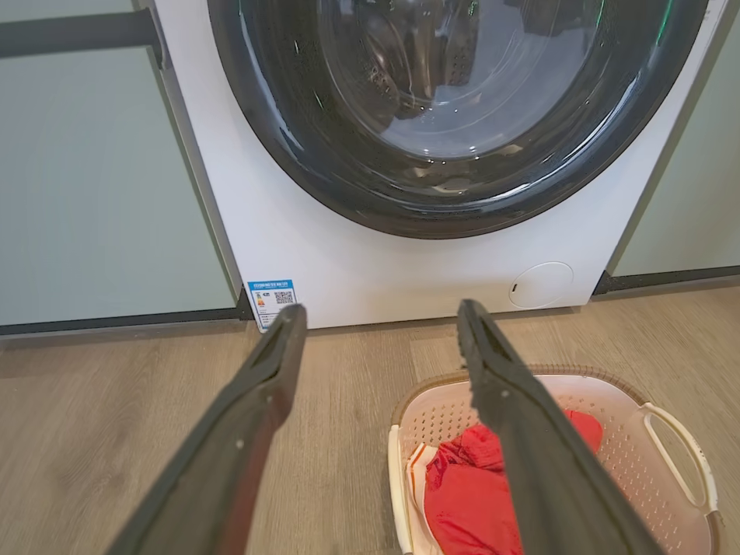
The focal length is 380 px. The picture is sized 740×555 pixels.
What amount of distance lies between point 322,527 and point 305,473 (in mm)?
71

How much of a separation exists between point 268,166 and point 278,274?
6.92 inches

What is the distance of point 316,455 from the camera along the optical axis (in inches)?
21.26

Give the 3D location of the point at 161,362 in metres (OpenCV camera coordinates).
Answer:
(-0.358, 0.146, 0.677)

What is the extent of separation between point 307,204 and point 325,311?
209mm

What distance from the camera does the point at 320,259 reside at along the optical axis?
1.855 feet

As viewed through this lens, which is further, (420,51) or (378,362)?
(378,362)

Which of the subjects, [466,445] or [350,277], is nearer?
[466,445]

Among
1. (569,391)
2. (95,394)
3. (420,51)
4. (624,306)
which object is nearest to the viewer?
(420,51)

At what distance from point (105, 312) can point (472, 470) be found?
59.9cm

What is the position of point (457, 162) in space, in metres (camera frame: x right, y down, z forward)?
(0.109, -0.143, 0.465)

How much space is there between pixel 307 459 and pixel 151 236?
37.2 cm

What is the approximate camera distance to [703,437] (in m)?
0.529

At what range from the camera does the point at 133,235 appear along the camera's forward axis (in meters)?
0.527

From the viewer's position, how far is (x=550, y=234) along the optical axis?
1.855 ft

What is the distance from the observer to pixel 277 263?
56.7cm

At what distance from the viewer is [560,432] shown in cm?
6.1

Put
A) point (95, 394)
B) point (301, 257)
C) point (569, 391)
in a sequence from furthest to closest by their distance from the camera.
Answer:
point (95, 394), point (301, 257), point (569, 391)

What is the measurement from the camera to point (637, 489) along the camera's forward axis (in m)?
0.389

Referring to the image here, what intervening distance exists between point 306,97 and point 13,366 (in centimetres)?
72.0

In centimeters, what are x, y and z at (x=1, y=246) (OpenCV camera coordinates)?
(-50.0, -4.2, 52.4)

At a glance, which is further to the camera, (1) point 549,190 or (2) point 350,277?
(2) point 350,277

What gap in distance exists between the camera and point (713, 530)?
310mm
